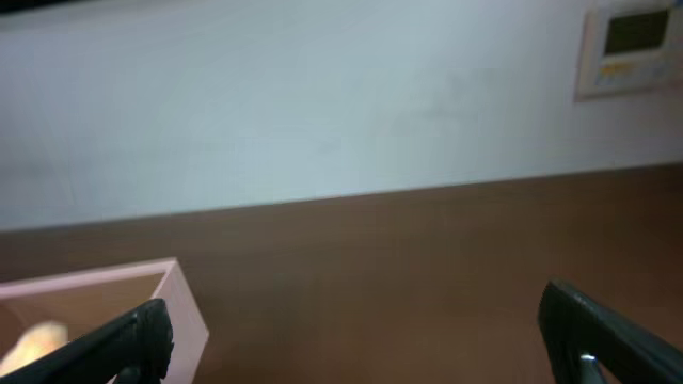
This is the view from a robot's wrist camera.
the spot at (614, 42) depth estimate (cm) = 50
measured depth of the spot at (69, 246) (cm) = 63
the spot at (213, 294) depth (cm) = 45
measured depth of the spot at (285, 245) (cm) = 53
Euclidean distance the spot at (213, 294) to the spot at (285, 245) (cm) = 12
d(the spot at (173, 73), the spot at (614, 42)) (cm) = 68
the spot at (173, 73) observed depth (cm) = 58
